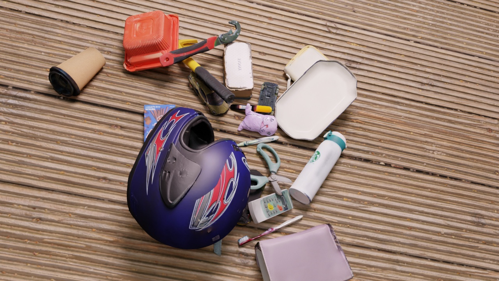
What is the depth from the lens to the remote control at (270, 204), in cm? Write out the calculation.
Opposite edges: (250, 214), (291, 199)
Physical size parallel to the image plane: about 11.2 cm
Size in pixels = sqrt((291 - 250)^2 + (214 - 199)^2) = 44 px
Focal length: about 360 px
Depth = focal length * physical size / size in pixels = 360 * 11.2 / 44 = 91.6 cm
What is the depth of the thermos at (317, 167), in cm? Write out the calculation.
Opposite edges: (341, 133), (296, 200)
Physical size parallel to the image plane: about 22.2 cm
Size in pixels = sqrt((341 - 296)^2 + (200 - 133)^2) = 81 px
Depth = focal length * physical size / size in pixels = 360 * 22.2 / 81 = 98.7 cm
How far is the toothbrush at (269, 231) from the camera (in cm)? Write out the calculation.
Opposite edges: (238, 243), (303, 215)
Physical size parallel to the image plane: about 18.4 cm
Size in pixels = sqrt((303 - 238)^2 + (243 - 215)^2) = 71 px
Depth = focal length * physical size / size in pixels = 360 * 18.4 / 71 = 93.3 cm
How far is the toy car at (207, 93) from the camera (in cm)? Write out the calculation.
Opposite edges: (188, 77), (227, 111)
Physical size parallel to the image plane: about 15.1 cm
Size in pixels = sqrt((227 - 188)^2 + (111 - 77)^2) = 52 px
Depth = focal length * physical size / size in pixels = 360 * 15.1 / 52 = 104.5 cm
